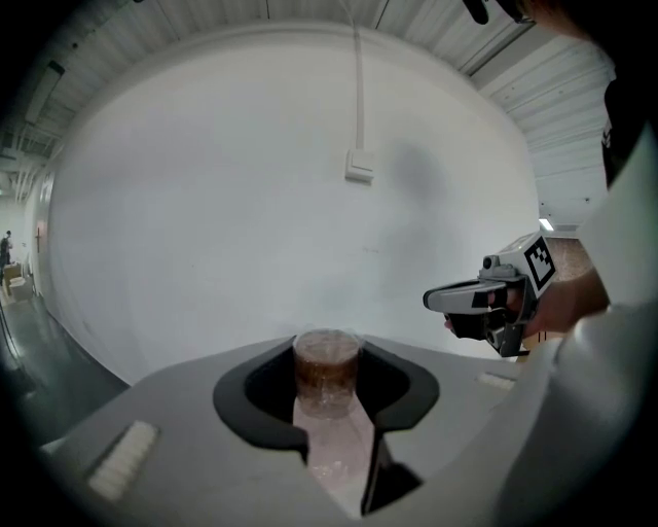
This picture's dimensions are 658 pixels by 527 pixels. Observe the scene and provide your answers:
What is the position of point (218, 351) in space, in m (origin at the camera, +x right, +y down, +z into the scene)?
(-0.406, 0.328, 0.452)

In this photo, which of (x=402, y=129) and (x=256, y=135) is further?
(x=402, y=129)

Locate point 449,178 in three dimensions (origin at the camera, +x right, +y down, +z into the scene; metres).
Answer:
(0.516, -0.359, 0.517)

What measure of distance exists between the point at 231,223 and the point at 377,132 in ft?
1.952

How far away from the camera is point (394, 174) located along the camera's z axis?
0.479 metres

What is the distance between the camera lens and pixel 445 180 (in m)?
0.514

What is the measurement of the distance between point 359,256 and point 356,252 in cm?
1.7

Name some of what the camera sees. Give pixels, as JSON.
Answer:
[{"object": "small bottle", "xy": [326, 371]}]

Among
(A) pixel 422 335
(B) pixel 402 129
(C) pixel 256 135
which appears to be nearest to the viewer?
(C) pixel 256 135

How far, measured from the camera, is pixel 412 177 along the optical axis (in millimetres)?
490

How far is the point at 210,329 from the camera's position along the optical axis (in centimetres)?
44.3

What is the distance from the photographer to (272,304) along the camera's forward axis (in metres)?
0.467

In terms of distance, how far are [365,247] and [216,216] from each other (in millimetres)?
485

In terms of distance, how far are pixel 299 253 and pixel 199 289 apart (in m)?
0.363

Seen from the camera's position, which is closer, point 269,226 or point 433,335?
point 269,226

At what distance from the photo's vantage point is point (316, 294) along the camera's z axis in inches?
19.04

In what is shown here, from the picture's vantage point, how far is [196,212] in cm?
40.0

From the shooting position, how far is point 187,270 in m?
0.413
